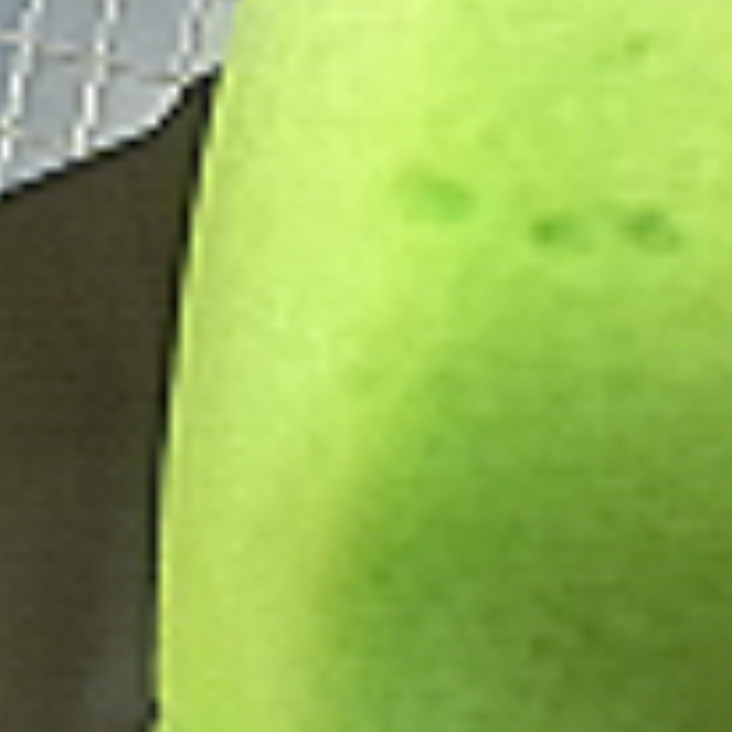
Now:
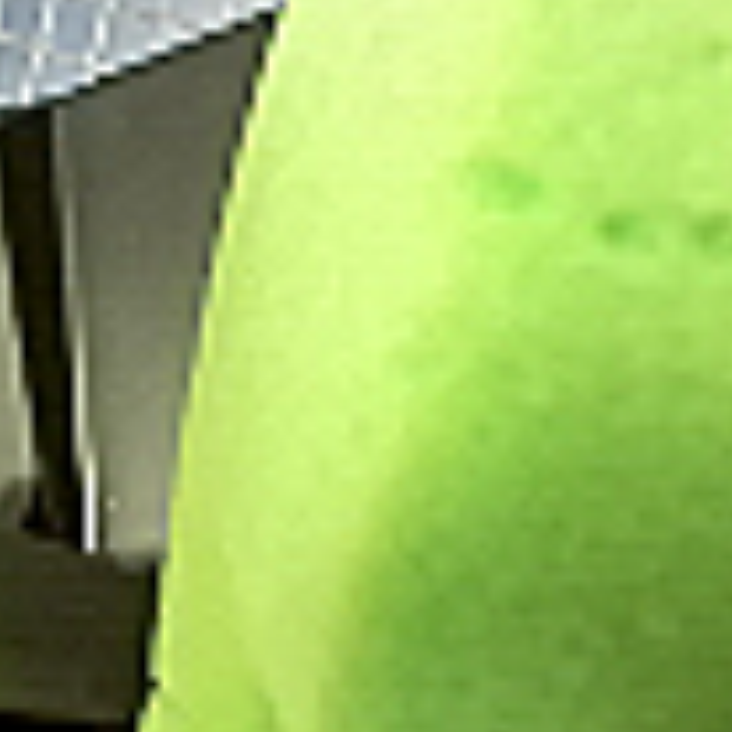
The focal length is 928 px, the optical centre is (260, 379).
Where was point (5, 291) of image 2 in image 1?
out of view
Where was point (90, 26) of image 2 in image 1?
out of view
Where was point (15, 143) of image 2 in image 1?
out of view
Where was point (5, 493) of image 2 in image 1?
out of view
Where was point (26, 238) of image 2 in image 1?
out of view
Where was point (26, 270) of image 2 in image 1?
out of view
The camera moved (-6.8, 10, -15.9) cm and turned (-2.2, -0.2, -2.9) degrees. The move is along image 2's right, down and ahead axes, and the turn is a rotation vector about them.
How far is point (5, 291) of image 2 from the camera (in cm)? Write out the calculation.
Same point in image 1: out of view, so can't triangulate
Depth: about 45.3 cm
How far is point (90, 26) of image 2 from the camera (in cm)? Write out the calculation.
Same point in image 1: out of view, so can't triangulate
Depth: about 73.0 cm
